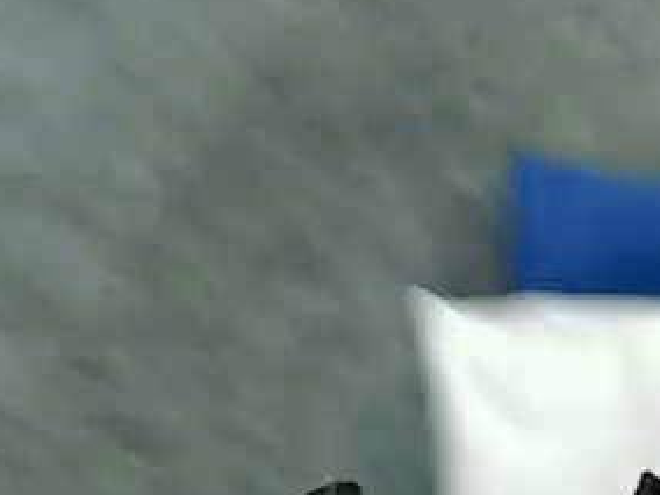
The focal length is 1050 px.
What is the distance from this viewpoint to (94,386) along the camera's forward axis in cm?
25.5

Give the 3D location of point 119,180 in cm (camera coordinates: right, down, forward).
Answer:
(-5.2, -1.6, 26.9)

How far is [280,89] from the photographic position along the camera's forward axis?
284 mm

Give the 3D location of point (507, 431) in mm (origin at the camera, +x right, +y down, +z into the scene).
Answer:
(41, 43, 241)

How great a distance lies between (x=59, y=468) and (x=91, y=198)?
0.07m

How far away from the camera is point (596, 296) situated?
0.859 ft

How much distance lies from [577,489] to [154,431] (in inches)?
4.00

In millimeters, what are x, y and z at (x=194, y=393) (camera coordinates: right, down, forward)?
(-33, 36, 260)

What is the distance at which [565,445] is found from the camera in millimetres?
241

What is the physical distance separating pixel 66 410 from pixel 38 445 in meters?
0.01

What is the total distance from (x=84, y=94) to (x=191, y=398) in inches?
3.17

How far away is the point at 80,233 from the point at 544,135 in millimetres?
129

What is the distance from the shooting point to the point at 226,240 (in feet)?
0.89

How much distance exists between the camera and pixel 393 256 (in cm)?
27.9

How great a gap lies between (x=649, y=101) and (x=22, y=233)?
0.18 meters

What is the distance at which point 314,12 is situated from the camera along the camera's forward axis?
0.29 meters

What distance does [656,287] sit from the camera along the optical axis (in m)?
0.27

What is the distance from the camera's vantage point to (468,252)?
0.28 metres
